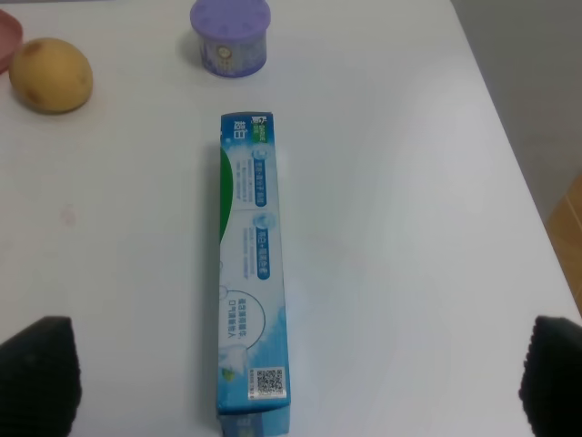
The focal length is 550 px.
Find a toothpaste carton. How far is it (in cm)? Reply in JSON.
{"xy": [250, 274], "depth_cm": 33.9}
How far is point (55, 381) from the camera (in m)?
0.11
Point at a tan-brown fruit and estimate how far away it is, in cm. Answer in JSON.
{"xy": [50, 75], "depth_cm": 46.1}
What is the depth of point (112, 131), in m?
0.49
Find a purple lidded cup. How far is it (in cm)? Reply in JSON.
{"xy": [232, 37], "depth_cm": 48.6}
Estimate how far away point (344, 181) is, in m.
0.46
